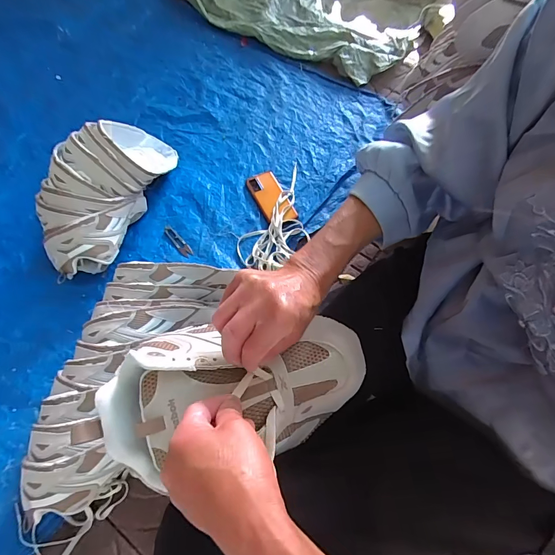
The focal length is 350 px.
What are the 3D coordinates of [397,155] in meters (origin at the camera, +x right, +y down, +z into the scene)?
(0.121, -0.123, 0.346)

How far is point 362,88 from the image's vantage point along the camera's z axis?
1052 millimetres

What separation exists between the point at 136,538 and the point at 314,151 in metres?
0.930

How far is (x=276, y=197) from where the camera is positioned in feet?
2.932

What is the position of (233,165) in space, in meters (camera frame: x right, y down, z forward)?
(-0.117, -0.308, 0.946)

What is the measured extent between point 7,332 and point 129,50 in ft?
3.025

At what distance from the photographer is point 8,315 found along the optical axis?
76.3 cm

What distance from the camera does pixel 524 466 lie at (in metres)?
0.307

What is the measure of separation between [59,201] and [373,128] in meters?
0.817

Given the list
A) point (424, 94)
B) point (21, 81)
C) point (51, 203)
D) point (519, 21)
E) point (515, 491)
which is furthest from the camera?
point (21, 81)

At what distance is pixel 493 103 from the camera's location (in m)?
0.266

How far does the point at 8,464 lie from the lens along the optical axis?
64.0 centimetres

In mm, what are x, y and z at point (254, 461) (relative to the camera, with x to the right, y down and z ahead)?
(-14, 110, 213)

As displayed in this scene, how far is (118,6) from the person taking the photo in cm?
117.5

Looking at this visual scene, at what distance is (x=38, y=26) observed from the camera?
3.516ft

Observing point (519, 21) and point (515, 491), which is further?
point (515, 491)

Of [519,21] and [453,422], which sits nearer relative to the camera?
[519,21]

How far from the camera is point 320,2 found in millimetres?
1203

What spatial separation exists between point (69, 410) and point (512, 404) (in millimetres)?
577

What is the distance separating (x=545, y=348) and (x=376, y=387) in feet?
0.595

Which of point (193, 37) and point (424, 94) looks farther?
point (193, 37)

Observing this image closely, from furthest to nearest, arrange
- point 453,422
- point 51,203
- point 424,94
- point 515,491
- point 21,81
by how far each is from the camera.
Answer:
1. point 21,81
2. point 51,203
3. point 424,94
4. point 453,422
5. point 515,491

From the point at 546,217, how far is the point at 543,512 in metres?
0.257
